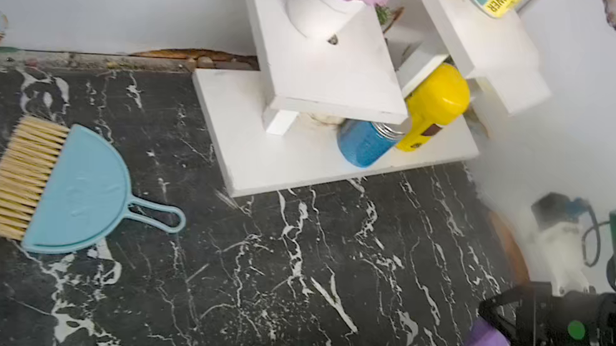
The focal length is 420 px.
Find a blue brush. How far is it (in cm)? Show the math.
Position in the image: (55, 201)
Endpoints: (65, 252), (106, 142)
Apparent size = √((106 − 65)² + (252 − 142)²) = 117 px
True size ≈ 10.7 cm
Distance = focal length × true size / apparent size = 420 × 10.7 / 117 = 38.4 cm
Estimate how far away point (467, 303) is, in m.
0.611
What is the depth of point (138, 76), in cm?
46.0
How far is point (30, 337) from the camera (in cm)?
33.1
